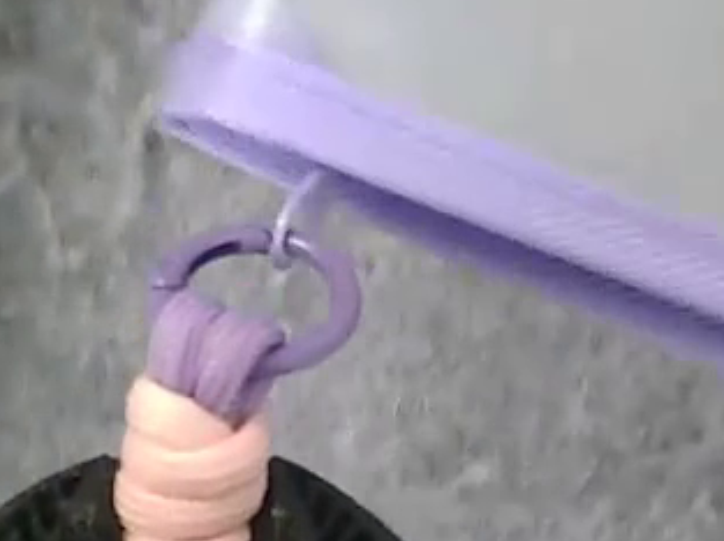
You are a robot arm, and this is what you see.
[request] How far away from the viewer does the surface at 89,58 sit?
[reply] ~213 millimeters
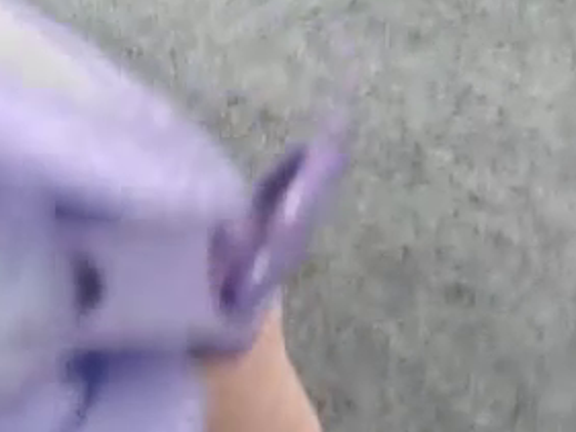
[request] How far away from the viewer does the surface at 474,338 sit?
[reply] ~213 millimeters
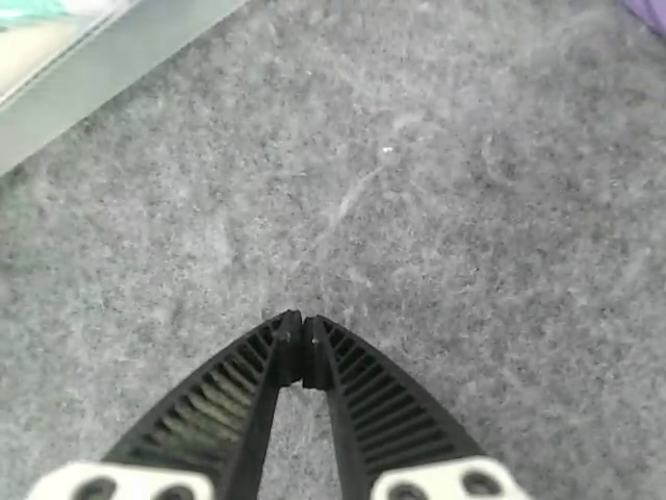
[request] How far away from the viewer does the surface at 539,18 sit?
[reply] ~156 millimeters
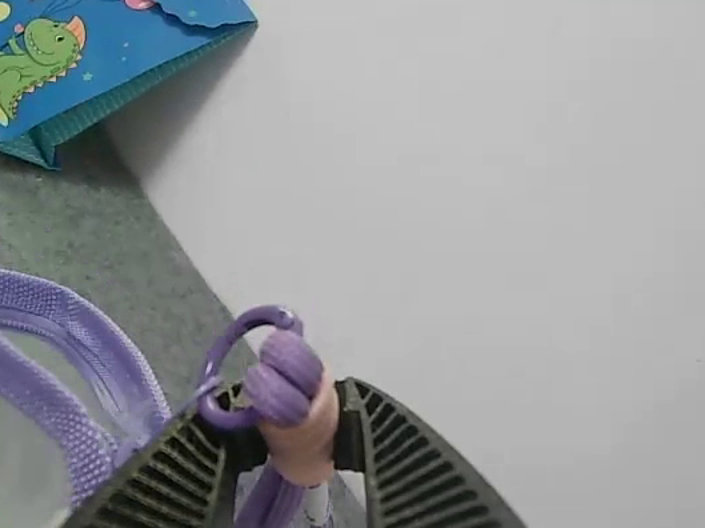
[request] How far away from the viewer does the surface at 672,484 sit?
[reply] ~431 millimeters
